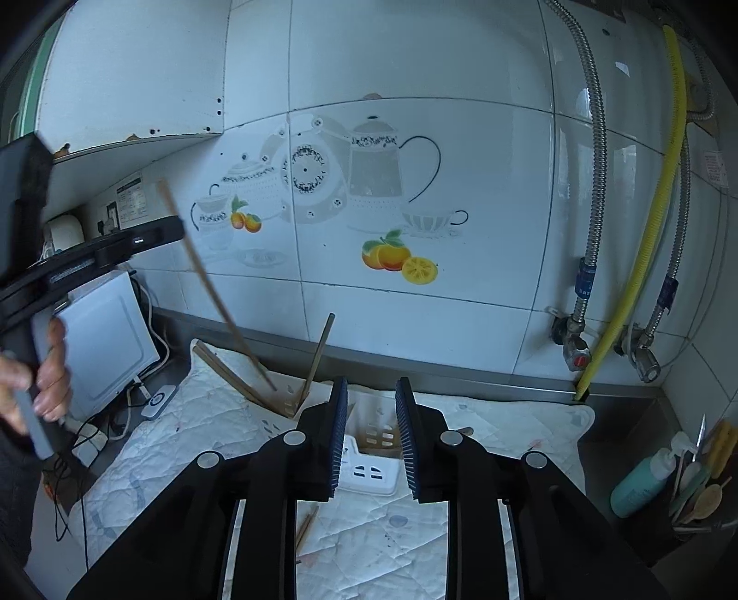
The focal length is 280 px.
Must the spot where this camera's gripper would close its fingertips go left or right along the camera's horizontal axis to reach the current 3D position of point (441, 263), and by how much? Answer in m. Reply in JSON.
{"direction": "right", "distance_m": 0.090}

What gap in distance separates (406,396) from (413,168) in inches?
10.91

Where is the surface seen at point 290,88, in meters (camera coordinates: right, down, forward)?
(-0.103, -0.299, 0.279)

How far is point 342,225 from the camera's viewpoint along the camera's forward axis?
35.6 cm

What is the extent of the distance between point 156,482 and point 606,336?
2.335 ft

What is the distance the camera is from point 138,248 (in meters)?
0.136

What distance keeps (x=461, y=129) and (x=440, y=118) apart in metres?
0.027

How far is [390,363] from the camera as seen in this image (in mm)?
422

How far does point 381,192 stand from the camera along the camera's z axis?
32.1cm

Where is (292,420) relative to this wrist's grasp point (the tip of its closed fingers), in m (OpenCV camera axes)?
(-0.083, 0.080, 0.157)

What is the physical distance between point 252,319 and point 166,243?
1.149ft

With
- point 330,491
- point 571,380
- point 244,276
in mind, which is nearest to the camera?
point 330,491

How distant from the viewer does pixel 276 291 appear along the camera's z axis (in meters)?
0.444

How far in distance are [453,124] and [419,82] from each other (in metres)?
0.065

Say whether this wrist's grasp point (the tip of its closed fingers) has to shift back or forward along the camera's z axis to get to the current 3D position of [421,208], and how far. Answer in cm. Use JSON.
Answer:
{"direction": "forward", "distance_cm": 18.6}

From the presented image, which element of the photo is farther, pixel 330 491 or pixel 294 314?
pixel 294 314

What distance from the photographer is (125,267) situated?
578mm

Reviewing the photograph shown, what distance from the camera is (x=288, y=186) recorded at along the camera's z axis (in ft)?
1.153

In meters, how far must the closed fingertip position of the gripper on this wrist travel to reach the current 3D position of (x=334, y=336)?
0.324

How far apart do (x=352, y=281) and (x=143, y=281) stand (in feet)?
1.997

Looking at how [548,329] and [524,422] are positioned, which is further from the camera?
[524,422]

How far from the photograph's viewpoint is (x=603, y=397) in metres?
0.313

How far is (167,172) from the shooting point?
0.397 meters

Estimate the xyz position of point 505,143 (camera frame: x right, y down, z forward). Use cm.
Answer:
(15.3, -18.9, 24.7)

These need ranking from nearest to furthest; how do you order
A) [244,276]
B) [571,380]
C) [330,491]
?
[330,491] < [571,380] < [244,276]

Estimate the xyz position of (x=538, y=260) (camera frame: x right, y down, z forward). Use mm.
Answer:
(207, -65, 296)
